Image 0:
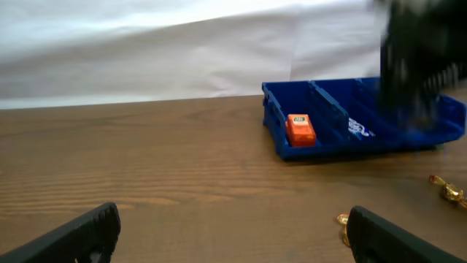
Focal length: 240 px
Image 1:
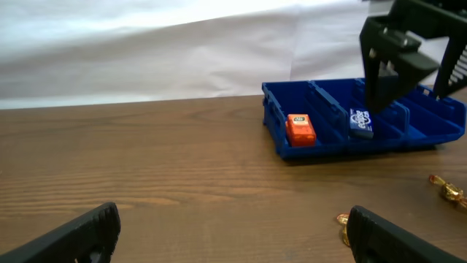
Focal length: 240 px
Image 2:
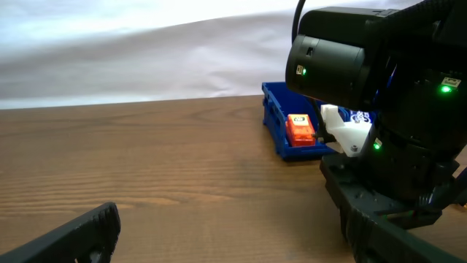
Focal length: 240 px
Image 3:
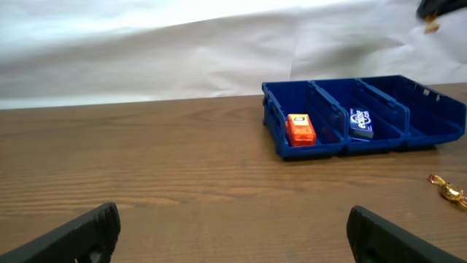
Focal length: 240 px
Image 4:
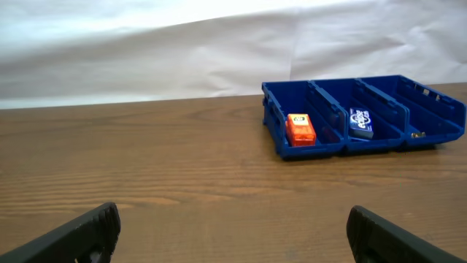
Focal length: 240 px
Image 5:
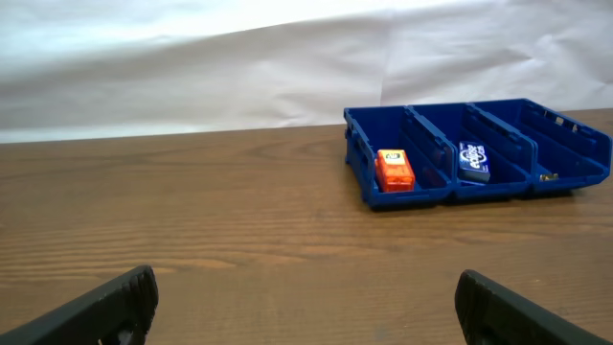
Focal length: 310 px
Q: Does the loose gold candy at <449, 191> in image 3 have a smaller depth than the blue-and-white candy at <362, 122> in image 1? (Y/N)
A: Y
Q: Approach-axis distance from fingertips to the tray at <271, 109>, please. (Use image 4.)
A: Roughly 33.3 cm
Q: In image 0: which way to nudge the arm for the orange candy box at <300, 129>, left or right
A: Right
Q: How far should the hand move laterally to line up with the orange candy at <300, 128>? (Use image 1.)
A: Right: 10.1 cm
